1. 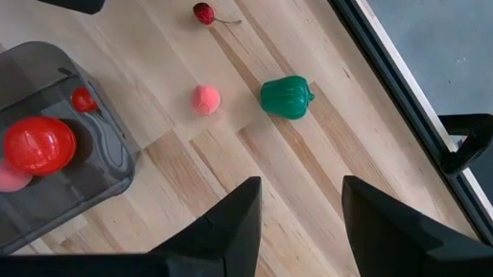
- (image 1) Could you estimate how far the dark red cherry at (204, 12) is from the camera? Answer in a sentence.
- Along the camera's viewing axis, the dark red cherry at (204, 12) is 337mm out.
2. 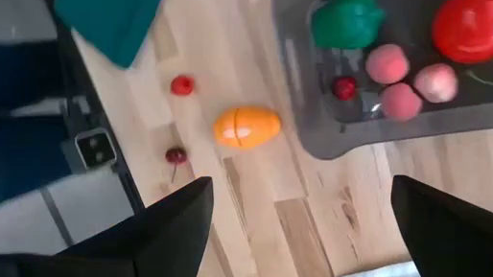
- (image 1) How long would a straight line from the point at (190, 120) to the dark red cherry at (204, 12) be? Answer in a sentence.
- Going straight from the point at (190, 120) to the dark red cherry at (204, 12) covers 117mm.
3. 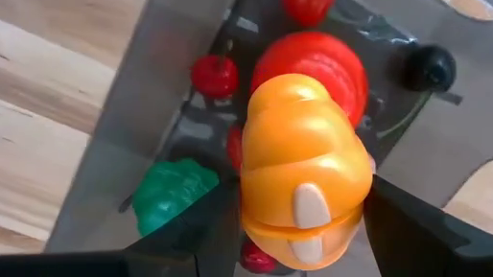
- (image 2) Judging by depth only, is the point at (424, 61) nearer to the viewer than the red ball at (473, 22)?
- No
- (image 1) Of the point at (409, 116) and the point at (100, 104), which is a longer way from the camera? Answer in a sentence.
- Comparing the point at (409, 116) with the point at (100, 104), the object at greater depth is the point at (409, 116).
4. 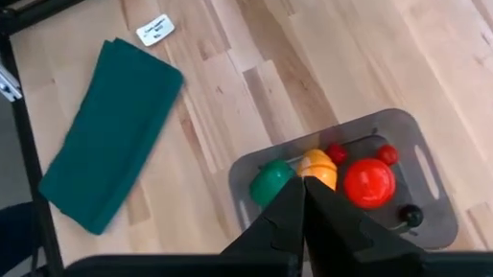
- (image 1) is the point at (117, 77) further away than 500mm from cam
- No
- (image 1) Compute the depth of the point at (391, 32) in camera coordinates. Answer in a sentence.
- From where the picture was taken, the point at (391, 32) is about 1294mm away.
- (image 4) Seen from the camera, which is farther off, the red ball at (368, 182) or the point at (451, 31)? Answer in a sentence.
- Between the point at (451, 31) and the red ball at (368, 182), the one that lies farther from the camera is the point at (451, 31).
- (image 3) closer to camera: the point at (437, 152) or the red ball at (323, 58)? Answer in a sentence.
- Of the point at (437, 152) and the red ball at (323, 58), the one in front from the camera's view is the red ball at (323, 58).
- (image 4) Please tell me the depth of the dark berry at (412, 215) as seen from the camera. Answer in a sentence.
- The camera is separated from the dark berry at (412, 215) by 327mm.
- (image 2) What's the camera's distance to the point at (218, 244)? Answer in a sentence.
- The camera sees the point at (218, 244) at a depth of 399mm.
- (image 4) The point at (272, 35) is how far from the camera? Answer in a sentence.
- Relative to the camera, the point at (272, 35) sits at a depth of 426mm.
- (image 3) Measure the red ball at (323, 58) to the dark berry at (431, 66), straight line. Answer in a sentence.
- The dark berry at (431, 66) lies at a distance from the red ball at (323, 58) of about 63mm.
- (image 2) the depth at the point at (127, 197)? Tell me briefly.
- The depth of the point at (127, 197) is 432mm.
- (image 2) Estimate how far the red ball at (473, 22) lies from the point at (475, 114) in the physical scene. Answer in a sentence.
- The point at (475, 114) and the red ball at (473, 22) sit about 90mm from each other.
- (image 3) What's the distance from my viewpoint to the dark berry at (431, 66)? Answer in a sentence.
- The camera is separated from the dark berry at (431, 66) by 144mm.
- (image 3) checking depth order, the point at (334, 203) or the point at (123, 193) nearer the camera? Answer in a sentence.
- Of the point at (334, 203) and the point at (123, 193), the one in front from the camera's view is the point at (334, 203).
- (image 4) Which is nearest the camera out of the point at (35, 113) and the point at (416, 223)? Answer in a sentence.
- Of the point at (35, 113) and the point at (416, 223), the camera is closer to the point at (416, 223).
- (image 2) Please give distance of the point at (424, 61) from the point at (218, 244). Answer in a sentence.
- The 3D distance between the point at (424, 61) and the point at (218, 244) comes to 311mm.
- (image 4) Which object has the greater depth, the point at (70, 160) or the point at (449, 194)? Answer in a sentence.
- In terms of distance to the camera, between the point at (70, 160) and the point at (449, 194) the larger belongs to the point at (70, 160).
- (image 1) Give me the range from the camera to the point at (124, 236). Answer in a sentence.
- From where the picture was taken, the point at (124, 236) is about 347mm away.
